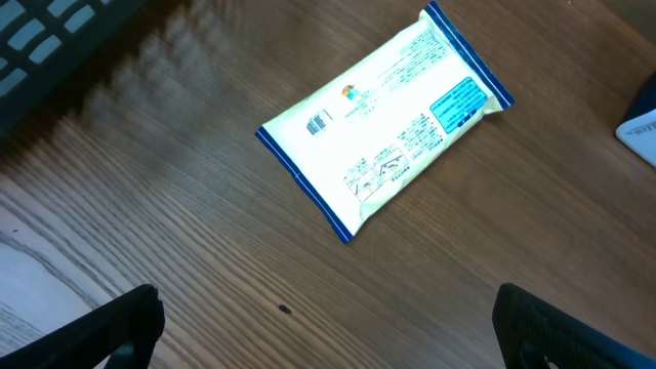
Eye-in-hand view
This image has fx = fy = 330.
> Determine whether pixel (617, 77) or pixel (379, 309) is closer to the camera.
pixel (379, 309)
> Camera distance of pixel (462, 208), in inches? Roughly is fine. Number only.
14
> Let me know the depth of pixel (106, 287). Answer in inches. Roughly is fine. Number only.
12
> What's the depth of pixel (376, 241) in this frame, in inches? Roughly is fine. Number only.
13
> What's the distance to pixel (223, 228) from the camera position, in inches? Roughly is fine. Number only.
12
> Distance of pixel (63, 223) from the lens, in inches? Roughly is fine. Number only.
12
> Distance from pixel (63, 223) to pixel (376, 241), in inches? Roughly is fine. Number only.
11
